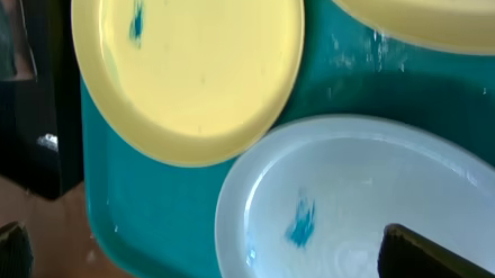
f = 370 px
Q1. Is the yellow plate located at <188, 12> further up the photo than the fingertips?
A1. Yes.

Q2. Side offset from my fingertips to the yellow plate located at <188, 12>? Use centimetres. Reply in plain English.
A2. Lining my fingers up with the yellow plate located at <188, 12> takes a sideways move of 1.2 cm to the left.

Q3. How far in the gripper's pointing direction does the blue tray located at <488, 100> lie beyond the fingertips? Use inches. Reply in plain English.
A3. To be level with the blue tray located at <488, 100>, the gripper must still advance 3.3 in.

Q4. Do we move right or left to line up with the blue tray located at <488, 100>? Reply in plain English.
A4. To line up with the blue tray located at <488, 100>, the gripper must shift right.

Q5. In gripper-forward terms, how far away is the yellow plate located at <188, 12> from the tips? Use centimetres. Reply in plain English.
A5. The forward distance from the fingertips along the approach axis to the yellow plate located at <188, 12> is 18.2 cm.

